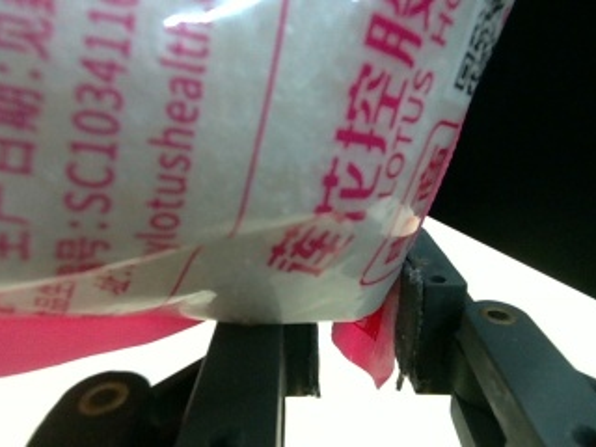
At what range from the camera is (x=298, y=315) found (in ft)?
0.230

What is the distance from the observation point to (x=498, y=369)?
2.27 inches

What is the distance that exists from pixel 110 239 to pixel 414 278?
5.3 centimetres

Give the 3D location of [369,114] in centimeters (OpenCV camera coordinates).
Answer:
(0.9, -1.3, 4.9)

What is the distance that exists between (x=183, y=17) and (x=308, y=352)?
59 millimetres

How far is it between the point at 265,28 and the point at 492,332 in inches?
2.26

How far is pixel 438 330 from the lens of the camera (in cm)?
7.6

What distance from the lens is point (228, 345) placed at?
0.212 ft

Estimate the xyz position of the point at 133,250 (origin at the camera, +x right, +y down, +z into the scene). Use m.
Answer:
(-0.020, 0.003, 0.050)

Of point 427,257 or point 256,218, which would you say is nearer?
point 256,218

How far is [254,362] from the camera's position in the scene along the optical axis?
2.39 inches

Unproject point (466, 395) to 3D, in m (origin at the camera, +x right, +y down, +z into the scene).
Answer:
(0.031, 0.032, 0.072)

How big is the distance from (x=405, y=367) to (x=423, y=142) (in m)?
0.049

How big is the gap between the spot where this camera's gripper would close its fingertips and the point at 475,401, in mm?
52

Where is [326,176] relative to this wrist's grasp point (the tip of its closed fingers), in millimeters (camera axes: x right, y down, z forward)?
(-11, -14, -62)

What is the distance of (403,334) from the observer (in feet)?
0.272

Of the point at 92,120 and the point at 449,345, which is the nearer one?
the point at 92,120

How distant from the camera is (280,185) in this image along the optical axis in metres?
0.050

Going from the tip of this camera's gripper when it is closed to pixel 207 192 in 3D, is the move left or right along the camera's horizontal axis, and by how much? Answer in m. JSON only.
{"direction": "left", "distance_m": 0.025}

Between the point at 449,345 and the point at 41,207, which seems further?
the point at 449,345

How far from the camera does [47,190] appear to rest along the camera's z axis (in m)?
0.043

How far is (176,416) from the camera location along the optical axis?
63mm

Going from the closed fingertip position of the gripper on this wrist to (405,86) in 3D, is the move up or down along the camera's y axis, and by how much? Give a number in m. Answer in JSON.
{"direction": "up", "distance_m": 0.025}

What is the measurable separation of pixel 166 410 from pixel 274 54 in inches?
2.12

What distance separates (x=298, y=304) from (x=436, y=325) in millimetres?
28
